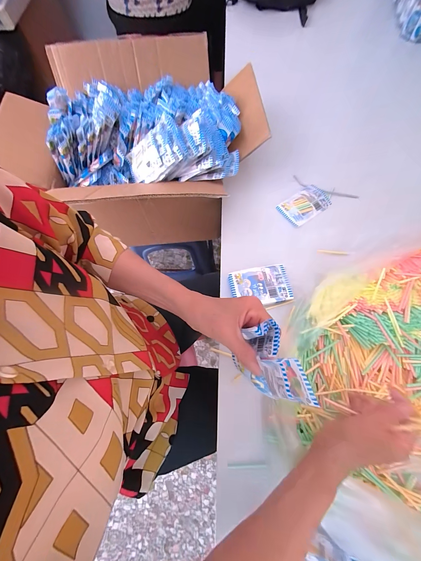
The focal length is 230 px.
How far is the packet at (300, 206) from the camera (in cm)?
48.4
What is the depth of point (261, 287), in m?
0.409
